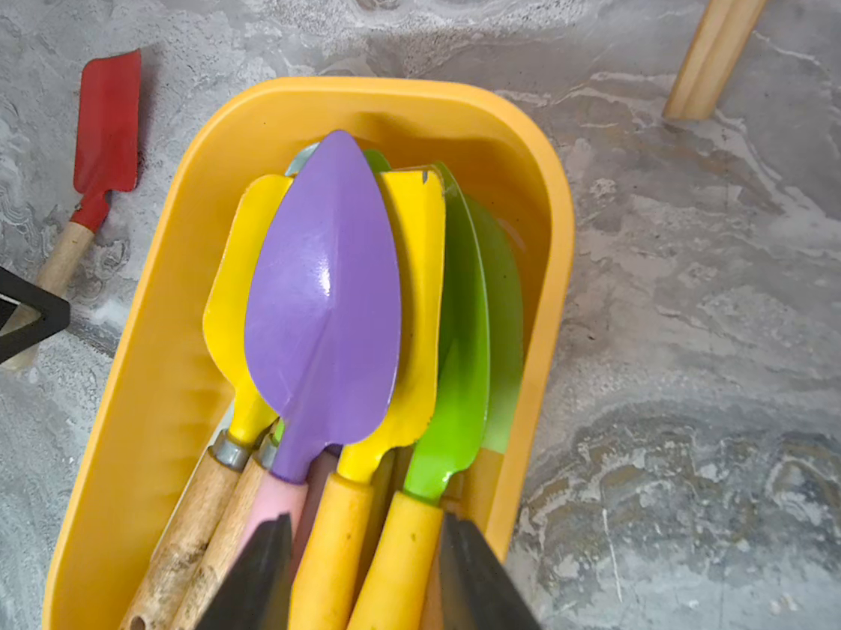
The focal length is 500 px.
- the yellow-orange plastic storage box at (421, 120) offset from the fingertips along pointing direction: 12 cm
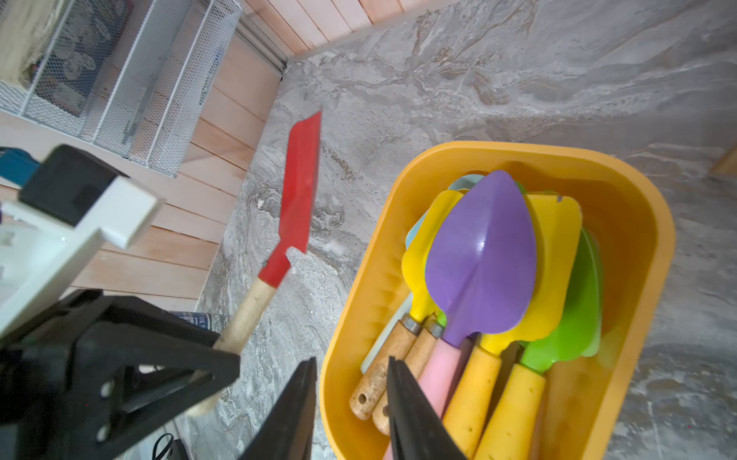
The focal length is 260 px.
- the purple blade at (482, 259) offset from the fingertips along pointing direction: 9 cm
